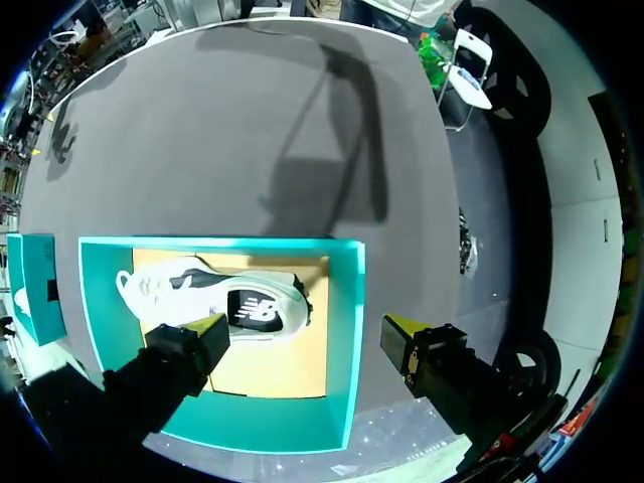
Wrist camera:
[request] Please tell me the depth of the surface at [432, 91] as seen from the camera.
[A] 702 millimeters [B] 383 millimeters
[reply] [B] 383 millimeters
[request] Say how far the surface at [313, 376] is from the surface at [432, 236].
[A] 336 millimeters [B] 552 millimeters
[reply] [A] 336 millimeters
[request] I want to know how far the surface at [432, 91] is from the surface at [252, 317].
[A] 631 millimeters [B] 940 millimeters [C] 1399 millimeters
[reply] [A] 631 millimeters
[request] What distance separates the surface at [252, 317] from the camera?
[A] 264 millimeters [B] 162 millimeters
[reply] [A] 264 millimeters
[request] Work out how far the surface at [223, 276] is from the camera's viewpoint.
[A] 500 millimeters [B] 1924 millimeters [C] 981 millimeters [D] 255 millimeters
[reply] [D] 255 millimeters
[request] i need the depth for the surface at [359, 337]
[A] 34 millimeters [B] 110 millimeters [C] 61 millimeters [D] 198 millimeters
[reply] [D] 198 millimeters
